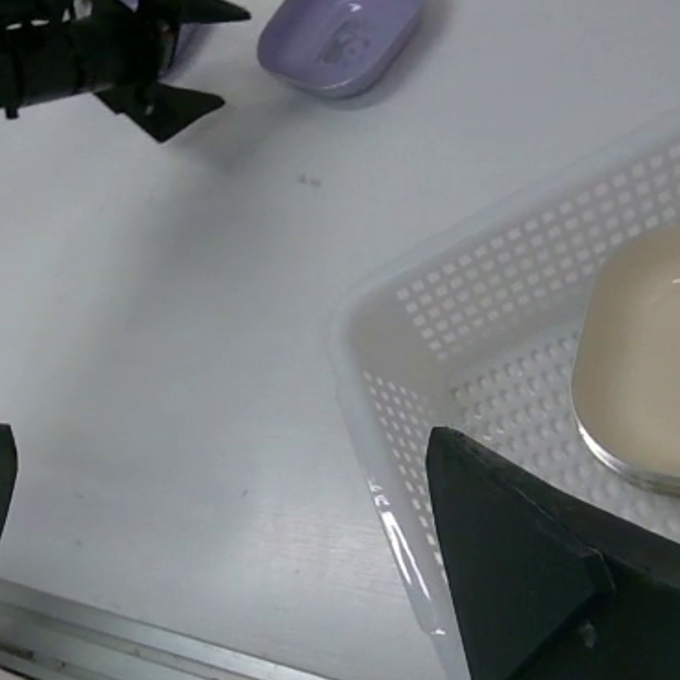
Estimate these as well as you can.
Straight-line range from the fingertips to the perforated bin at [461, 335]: 35.8cm.
